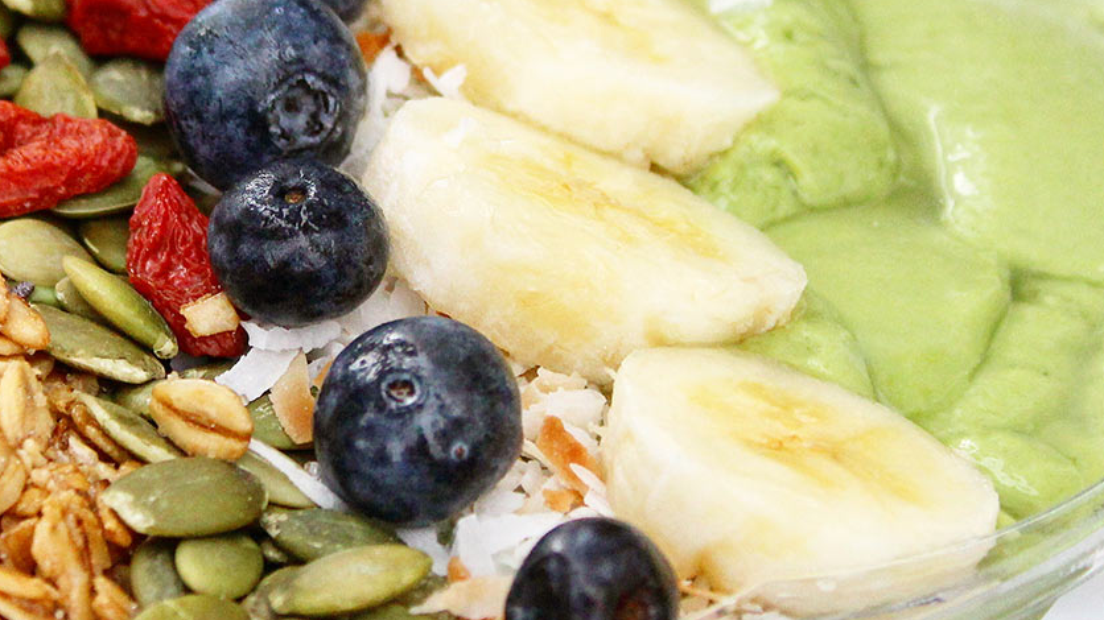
I need the width of the blueberry at <416, 420>. -> About 15 millimetres.
I'd like to know the distance between the banana slice at <567, 243> and the blueberry at <416, 420>. -> About 24 millimetres.
How far is the blueberry at <416, 420> from me, looking through this camera? -> About 217 millimetres.
